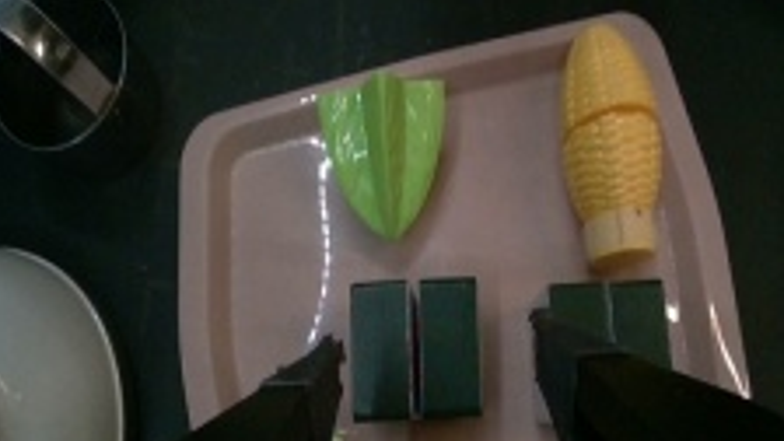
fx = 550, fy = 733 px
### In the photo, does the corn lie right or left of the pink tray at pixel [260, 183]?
right

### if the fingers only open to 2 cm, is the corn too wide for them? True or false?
True

